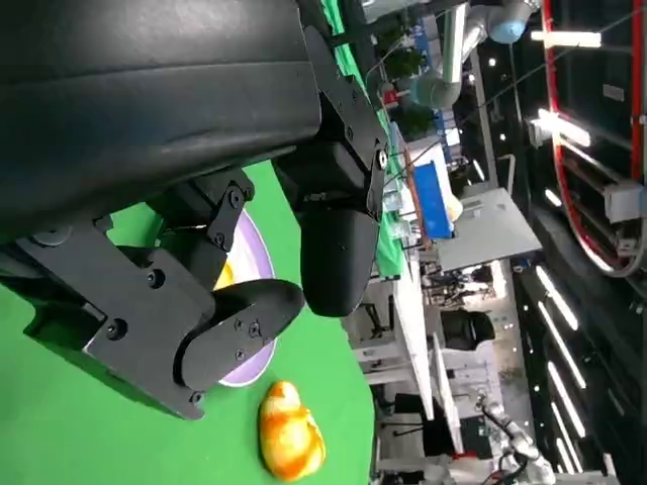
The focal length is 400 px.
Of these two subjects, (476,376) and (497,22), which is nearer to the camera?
(497,22)

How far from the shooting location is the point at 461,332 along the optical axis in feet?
10.80

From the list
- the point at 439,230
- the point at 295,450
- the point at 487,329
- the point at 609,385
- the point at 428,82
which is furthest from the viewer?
the point at 609,385

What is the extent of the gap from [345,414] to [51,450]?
1.679ft

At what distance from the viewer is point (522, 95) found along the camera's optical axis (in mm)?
4899

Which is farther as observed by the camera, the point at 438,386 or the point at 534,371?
the point at 534,371

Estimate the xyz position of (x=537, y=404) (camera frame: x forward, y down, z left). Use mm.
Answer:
(4508, 1846, -2382)

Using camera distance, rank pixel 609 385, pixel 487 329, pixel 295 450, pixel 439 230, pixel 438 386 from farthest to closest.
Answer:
pixel 609 385 > pixel 487 329 > pixel 438 386 > pixel 439 230 > pixel 295 450

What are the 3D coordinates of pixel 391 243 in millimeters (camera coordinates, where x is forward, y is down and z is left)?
(1126, -3, -177)

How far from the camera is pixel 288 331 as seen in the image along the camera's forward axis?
1.751 ft

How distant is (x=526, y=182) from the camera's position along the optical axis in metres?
5.09

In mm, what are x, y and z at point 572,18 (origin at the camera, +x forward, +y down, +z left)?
(3864, -2225, -2394)

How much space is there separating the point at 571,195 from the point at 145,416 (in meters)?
5.32

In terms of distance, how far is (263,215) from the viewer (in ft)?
1.81

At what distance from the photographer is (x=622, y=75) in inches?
134.58

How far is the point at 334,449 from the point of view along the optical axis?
584 millimetres

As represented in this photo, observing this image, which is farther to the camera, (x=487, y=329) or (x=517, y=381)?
(x=517, y=381)

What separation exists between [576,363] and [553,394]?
0.53 m

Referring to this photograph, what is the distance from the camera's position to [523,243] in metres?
1.50

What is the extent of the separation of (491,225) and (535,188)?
13.198 feet

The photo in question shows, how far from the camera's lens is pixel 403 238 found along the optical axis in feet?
4.07

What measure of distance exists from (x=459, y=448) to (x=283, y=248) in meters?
2.79

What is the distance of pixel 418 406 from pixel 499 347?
5.783 feet
